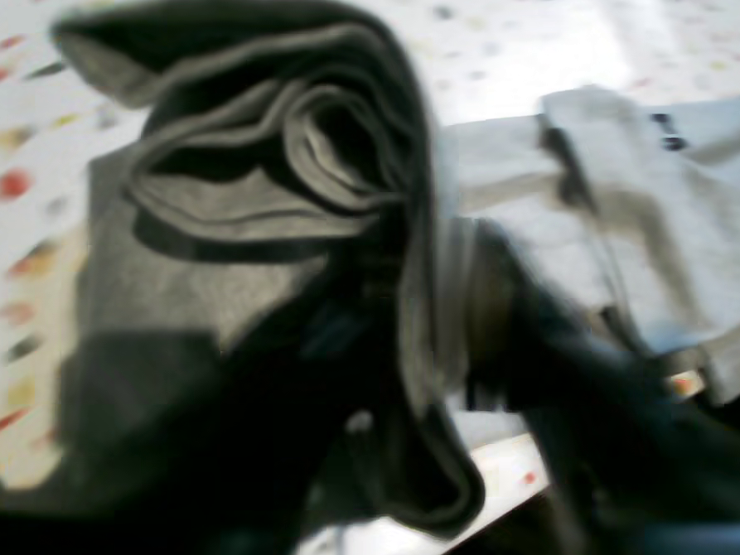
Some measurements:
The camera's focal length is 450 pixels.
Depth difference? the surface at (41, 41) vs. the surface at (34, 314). 36 millimeters
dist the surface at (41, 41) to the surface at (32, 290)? 125 millimeters
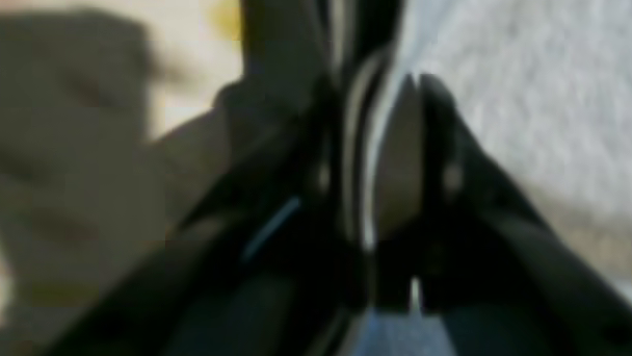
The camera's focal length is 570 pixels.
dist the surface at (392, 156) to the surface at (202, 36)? 61 millimeters
